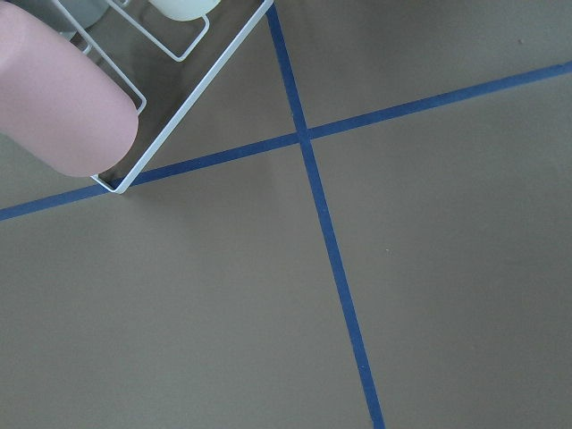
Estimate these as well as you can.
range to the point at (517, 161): 36.1 centimeters.
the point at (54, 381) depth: 36.9 centimeters.
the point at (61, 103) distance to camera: 25.8 centimeters.
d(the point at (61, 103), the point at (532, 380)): 41.8 centimeters.
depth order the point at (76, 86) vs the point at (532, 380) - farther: The point at (532, 380).
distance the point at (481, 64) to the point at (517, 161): 9.1 centimeters.
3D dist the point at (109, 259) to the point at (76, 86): 16.5 centimeters.
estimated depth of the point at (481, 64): 36.6 centimeters.
